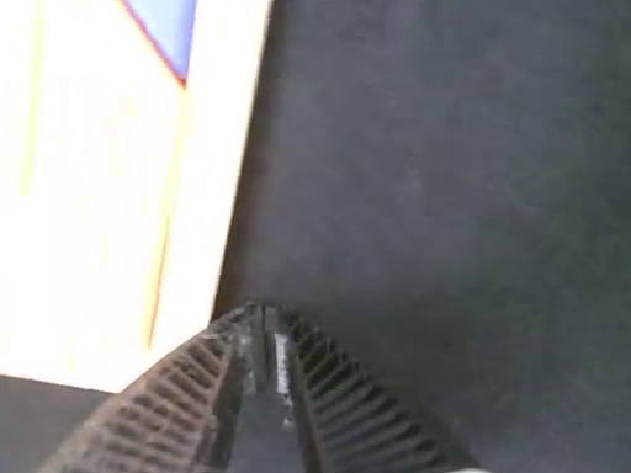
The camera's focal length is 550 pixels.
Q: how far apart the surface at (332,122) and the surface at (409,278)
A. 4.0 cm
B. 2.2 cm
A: A. 4.0 cm
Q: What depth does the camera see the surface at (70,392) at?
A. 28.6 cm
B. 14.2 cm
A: B. 14.2 cm
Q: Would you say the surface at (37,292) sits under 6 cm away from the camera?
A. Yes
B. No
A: B. No
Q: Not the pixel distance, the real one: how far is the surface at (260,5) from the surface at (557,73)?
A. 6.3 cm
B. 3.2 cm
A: A. 6.3 cm
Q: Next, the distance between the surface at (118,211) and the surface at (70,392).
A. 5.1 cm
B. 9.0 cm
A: A. 5.1 cm
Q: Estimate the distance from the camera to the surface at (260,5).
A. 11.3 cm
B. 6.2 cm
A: A. 11.3 cm
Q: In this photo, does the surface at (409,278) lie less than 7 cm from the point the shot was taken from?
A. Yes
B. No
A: B. No
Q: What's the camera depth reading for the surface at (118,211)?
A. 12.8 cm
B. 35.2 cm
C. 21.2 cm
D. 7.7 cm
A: A. 12.8 cm
